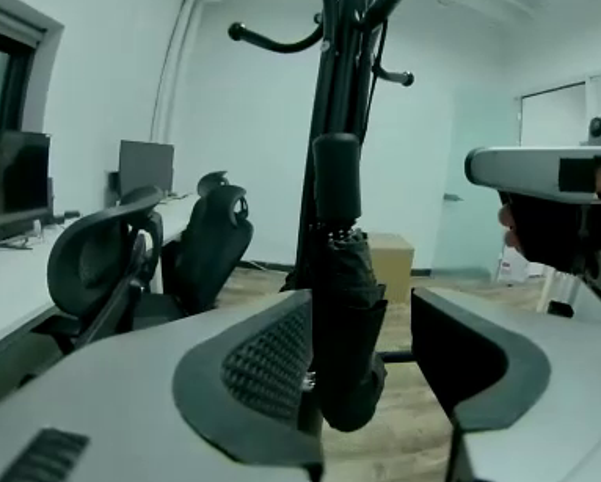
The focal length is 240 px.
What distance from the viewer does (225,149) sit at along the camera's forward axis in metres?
2.324

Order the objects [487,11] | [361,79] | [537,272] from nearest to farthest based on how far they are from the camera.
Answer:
[361,79] < [487,11] < [537,272]

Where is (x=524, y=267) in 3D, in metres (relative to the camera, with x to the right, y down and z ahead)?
(3.013, 0.583, 2.444)

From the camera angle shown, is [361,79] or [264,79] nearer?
[361,79]

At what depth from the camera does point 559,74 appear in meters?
1.123

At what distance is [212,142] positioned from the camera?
2.301 meters

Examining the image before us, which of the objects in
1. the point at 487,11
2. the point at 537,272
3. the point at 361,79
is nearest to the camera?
the point at 361,79

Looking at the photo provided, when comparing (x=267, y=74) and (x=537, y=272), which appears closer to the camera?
(x=267, y=74)

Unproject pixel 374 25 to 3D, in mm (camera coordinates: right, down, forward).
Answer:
(61, -201, 156)

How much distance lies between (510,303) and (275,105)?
337.4 cm

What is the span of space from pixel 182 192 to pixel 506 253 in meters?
3.982

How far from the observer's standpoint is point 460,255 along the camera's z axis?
2.629 meters

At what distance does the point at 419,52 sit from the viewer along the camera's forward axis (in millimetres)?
1906

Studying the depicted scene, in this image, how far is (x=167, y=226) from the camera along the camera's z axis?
1534mm

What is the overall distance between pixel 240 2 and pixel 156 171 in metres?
2.005

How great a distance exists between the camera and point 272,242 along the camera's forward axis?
8.702ft

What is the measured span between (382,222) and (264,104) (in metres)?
1.832

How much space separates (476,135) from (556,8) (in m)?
1.968

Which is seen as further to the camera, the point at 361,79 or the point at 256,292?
the point at 256,292

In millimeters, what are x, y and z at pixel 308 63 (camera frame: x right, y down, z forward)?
(-2, -1787, 1997)

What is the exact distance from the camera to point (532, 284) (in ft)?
7.706

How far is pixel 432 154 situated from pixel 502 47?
2.015 metres

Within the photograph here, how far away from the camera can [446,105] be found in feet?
6.879
